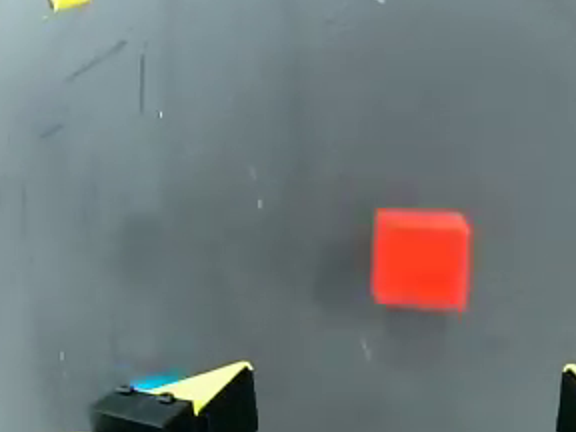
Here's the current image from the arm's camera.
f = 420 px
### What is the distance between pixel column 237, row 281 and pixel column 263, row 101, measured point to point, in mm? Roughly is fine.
Approximately 85 millimeters.

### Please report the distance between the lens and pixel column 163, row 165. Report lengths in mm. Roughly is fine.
Maybe 218 millimeters.

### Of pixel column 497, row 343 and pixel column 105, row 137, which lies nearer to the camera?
Pixel column 497, row 343 is the nearer one.

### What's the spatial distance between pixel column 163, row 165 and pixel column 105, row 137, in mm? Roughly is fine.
Estimated: 55 millimeters.

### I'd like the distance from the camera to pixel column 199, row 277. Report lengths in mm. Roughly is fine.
About 204 millimeters from the camera.

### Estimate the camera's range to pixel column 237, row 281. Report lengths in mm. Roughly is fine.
The depth is 196 millimeters.

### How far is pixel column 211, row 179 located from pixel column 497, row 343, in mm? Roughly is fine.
151 millimeters

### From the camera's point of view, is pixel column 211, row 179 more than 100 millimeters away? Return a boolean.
true

